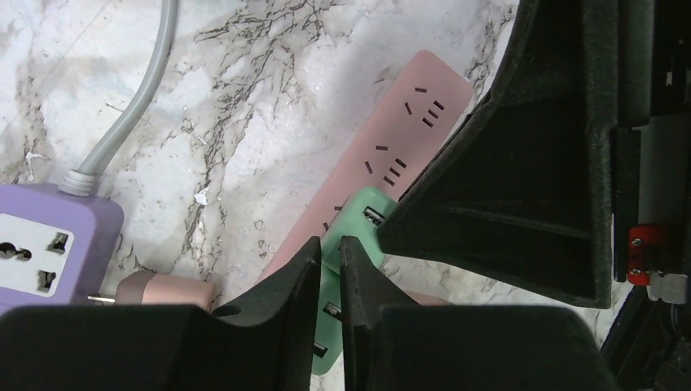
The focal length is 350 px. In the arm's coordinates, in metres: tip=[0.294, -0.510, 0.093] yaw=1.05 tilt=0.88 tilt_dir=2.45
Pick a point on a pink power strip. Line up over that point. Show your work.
Pink power strip: at (389, 154)
Where the gripper would land: (311, 227)
Offset right in the picture ≈ 0.042 m
Offset up in the picture ≈ 0.045 m
Picture right, in the arm's axes = (cos(yaw), sin(yaw)) = (cos(1.05), sin(1.05)) = (0.498, 0.867)
Picture up, in the arm's axes = (-sin(yaw), cos(yaw)) = (-0.867, 0.498)
Move = offset right × picture right + offset up × picture up = 0.042 × (0.498, 0.867) + 0.045 × (-0.867, 0.498) = (-0.018, 0.059) m
Target = tip + move = (0.294, -0.510) + (-0.018, 0.059) = (0.276, -0.451) m
Distance to move = √((-0.018)² + 0.059²) = 0.062 m
Already lined up (within 0.02 m)? 0.062 ≥ 0.02, so no
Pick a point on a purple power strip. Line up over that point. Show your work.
Purple power strip: at (85, 216)
Where the gripper would land: (311, 227)
Offset right in the picture ≈ -0.115 m
Offset up in the picture ≈ 0.011 m
Picture right, in the arm's axes = (cos(yaw), sin(yaw)) = (cos(1.05), sin(1.05)) = (0.498, 0.867)
Picture up, in the arm's axes = (-sin(yaw), cos(yaw)) = (-0.867, 0.498)
Move = offset right × picture right + offset up × picture up = -0.115 × (0.498, 0.867) + 0.011 × (-0.867, 0.498) = (-0.067, -0.094) m
Target = tip + move = (0.294, -0.510) + (-0.067, -0.094) = (0.227, -0.604) m
Distance to move = √((-0.067)² + (-0.094)²) = 0.115 m
Already lined up (within 0.02 m)? 0.115 ≥ 0.02, so no
